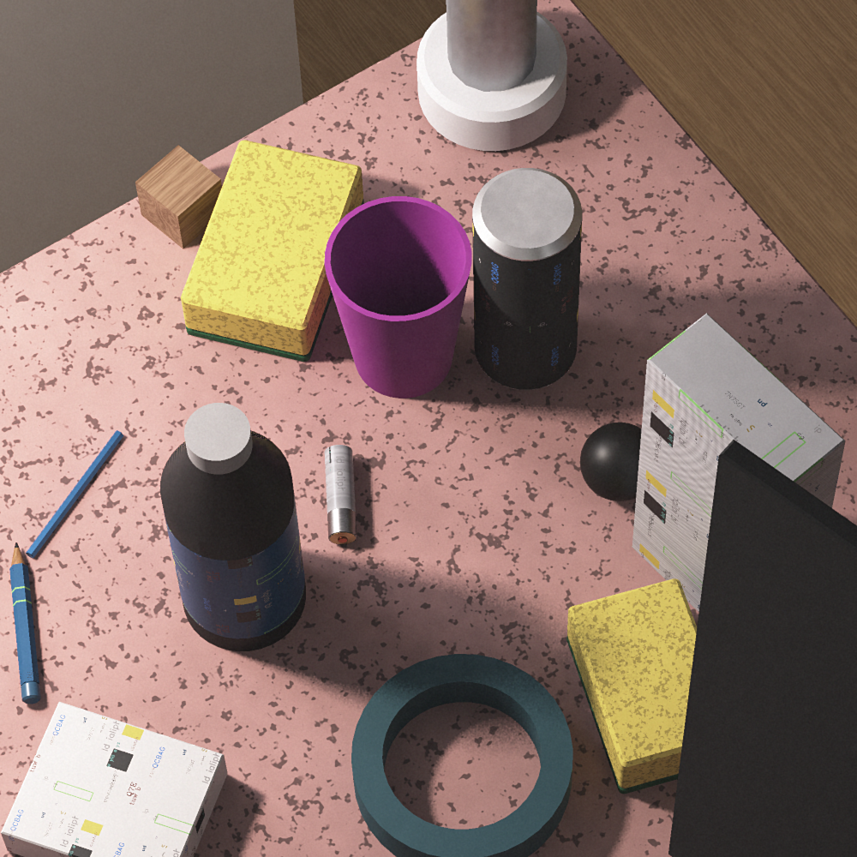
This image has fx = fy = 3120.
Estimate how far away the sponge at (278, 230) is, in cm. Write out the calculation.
True size ≈ 10.9 cm
Edges: (239, 347), (305, 154)
Size in the image = sqrt((305 - 239)^2 + (347 - 154)^2) = 204 px
Distance from the camera = focal length * true size / size in the image = 3120 * 10.9 / 204 = 166.7 cm
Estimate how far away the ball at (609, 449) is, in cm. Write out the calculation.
True size ≈ 3.8 cm
Edges: (606, 498), (612, 422)
Size in the image = sqrt((612 - 606)^2 + (498 - 422)^2) = 76 px
Distance from the camera = focal length * true size / size in the image = 3120 * 3.8 / 76 = 156.0 cm
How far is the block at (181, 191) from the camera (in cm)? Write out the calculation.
True size ≈ 4.3 cm
Edges: (154, 225), (203, 165)
Size in the image = sqrt((203 - 154)^2 + (225 - 165)^2) = 77 px
Distance from the camera = focal length * true size / size in the image = 3120 * 4.3 / 77 = 174.2 cm
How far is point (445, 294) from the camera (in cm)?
159.3
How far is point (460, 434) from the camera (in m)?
1.596
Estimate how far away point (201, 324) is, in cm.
161.3
